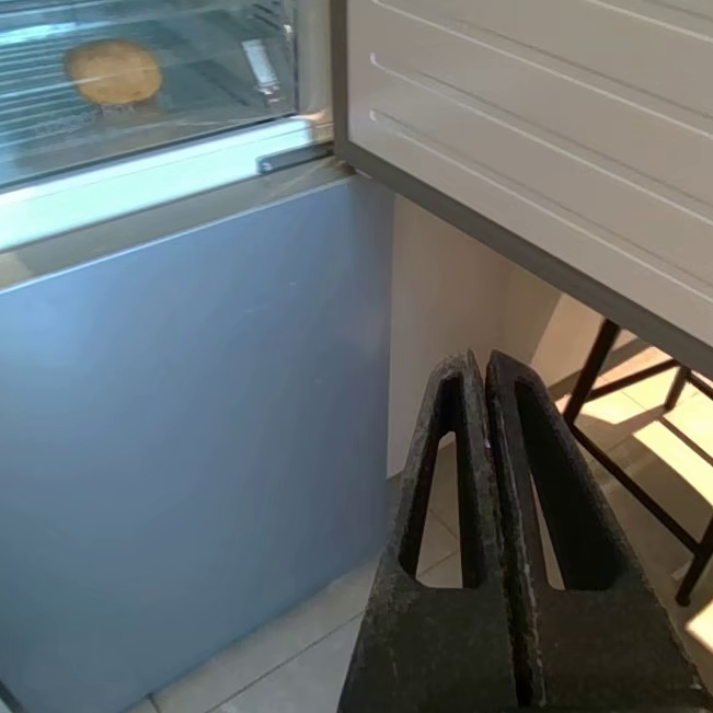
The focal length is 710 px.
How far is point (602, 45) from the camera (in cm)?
48.7
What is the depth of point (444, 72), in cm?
60.5
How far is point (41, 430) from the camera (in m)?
0.715
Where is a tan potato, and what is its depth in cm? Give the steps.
Location: (111, 67)
Endpoints: (67, 72), (160, 72)
Size in the image = 160 - 67 = 93 px
Actual size ≈ 8.0 cm
Depth = focal length · actual size / size in the image = 710 · 8.0 / 93 = 61.1 cm
